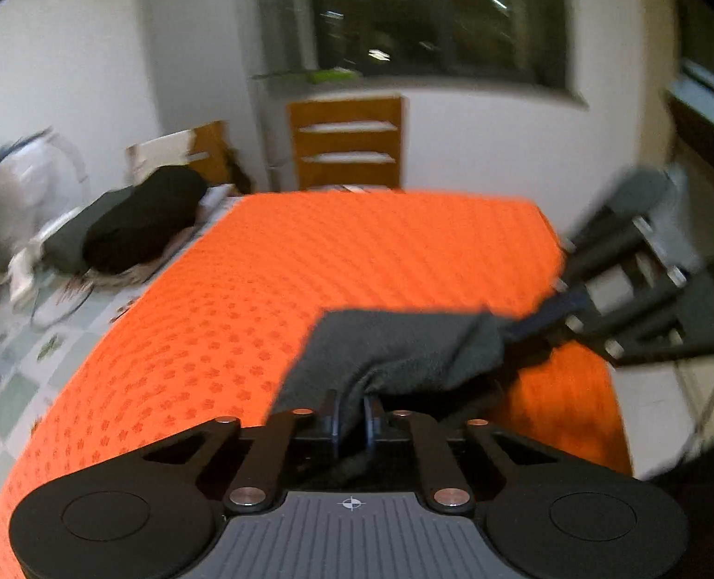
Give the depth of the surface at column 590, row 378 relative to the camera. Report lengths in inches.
Approximately 9.4 in.
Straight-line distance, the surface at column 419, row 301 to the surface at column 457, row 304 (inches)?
Somewhere around 1.5 in.
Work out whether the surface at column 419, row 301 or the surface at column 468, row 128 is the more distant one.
The surface at column 468, row 128, by depth.
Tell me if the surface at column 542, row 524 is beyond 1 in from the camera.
yes
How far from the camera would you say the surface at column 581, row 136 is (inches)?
I'd say 56.3 in.
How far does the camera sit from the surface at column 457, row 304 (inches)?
Close to 13.3 in.
